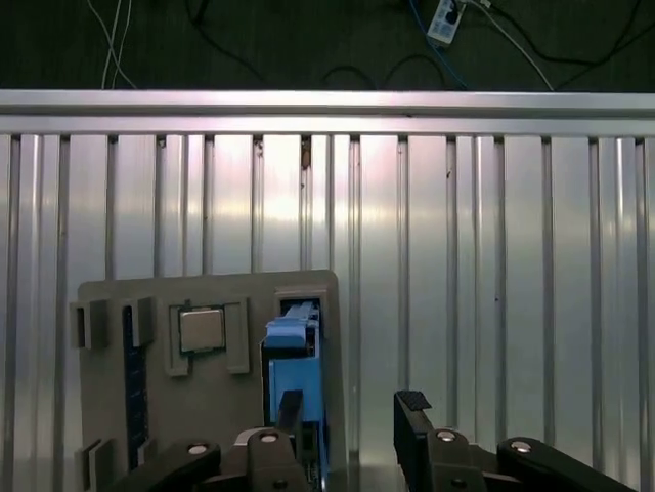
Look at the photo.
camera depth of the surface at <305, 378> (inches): 6.7
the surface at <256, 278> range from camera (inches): 12.7
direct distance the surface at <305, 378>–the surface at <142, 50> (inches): 52.2
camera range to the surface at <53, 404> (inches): 12.8
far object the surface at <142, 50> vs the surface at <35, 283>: surface at <142, 50>
